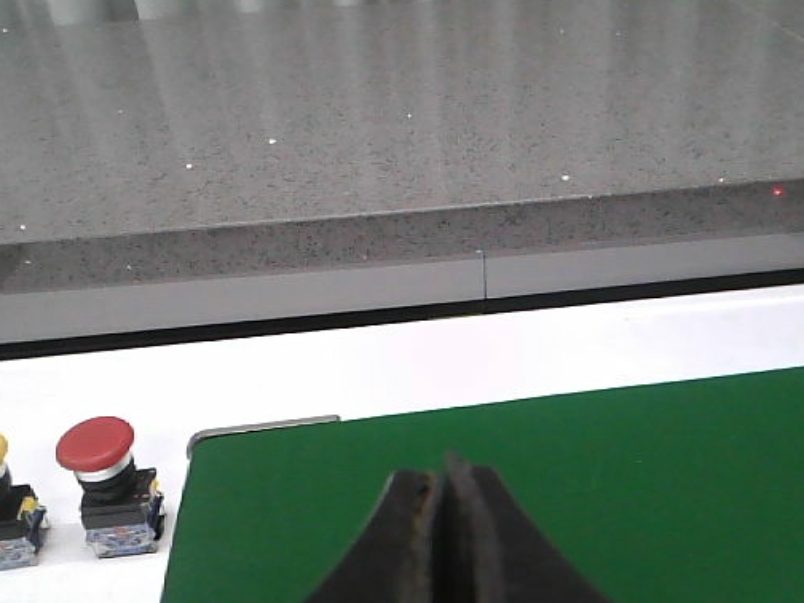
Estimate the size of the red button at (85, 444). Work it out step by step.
Physical size ≈ 3.7 cm
Edge pixels: (58, 444), (131, 444)
Size in pixels = 131 - 58 = 73 px
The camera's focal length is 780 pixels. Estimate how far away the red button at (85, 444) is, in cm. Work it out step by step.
Distance = focal length * physical size / size in pixels = 780 * 3.7 / 73 = 39.5 cm
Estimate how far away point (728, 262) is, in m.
0.616
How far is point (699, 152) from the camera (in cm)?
60.7
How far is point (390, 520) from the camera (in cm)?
9.9
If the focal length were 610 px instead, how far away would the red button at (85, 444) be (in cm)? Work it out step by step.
Distance = focal length * physical size / size in pixels = 610 * 3.7 / 73 = 30.9 cm
